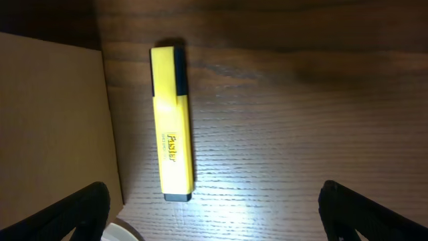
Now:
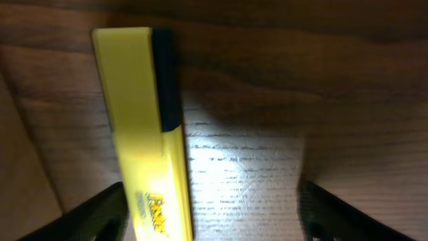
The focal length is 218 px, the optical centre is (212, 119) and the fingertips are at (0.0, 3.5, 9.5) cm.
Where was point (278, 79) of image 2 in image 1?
[235, 72]
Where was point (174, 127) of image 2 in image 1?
[183, 94]
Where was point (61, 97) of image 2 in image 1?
[128, 85]
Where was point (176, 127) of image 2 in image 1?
[184, 94]
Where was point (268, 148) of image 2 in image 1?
[235, 112]
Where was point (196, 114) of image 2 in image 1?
[196, 92]
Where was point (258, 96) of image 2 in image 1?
[226, 81]
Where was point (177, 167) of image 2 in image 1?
[183, 117]
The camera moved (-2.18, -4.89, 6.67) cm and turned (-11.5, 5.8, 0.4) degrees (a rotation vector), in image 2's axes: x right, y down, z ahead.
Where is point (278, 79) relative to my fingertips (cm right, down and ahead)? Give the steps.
Match in image 1: (235, 72)
Lens distortion: small
With the camera's turn undone = (235, 72) rotated by (11.5, -5.8, -0.4) degrees = (213, 24)
Disparity in x = 213 − 278 = -65 px
Pixels from centre = 213 − 212 = 1 px
Depth = (focal length × move right − pixels from centre × move ahead) ÷ disparity = (218 × (-2.18) − 1 × 6.67) ÷ (-65) = (-475.24 − 6.67) ÷ (-65) = -481.91 ÷ (-65) = 7.4 cm
Right of the camera = (x − centre x) × depth ÷ focal length = (278 − 212) × 7.4 ÷ 218 = 2.2 cm
Down from the camera = (y − centre y) × depth ÷ focal length = (79 − 119) × 7.4 ÷ 218 = -1.4 cm
From the fingertips = (right, down, depth) − fingertips = (2.2, -1.4, 7.4) − (0.0, 3.5, 9.5) = (2.2, -4.9, -2.1) cm
Between the fingers? no
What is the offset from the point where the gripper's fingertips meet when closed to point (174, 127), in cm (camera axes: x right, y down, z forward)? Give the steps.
Match in image 1: (183, 94)
Lens distortion: small
With the camera's turn undone = (183, 94) rotated by (11.5, -5.8, -0.4) degrees = (158, 47)
Disparity in y = 47 − 127 = -80 px
Pixels from centre = 47 − 119 = -72 px
Depth = (focal length × move down − pixels from centre × move ahead) ÷ disparity = (218 × (-4.89) − (-72) × 6.67) ÷ (-80) = (-1066.02 − (-480.24)) ÷ (-80) = -585.78 ÷ (-80) = 7.3 cm
Right of the camera = (x − centre x) × depth ÷ focal length = (174 − 212) × 7.3 ÷ 218 = -1.3 cm
Down from the camera = (y − centre y) × depth ÷ focal length = (127 − 119) × 7.3 ÷ 218 = 0.3 cm
From the fingertips = (right, down, depth) − fingertips = (-1.3, 0.3, 7.3) − (0.0, 3.5, 9.5) = (-1.3, -3.2, -2.2) cm
Between the fingers? no
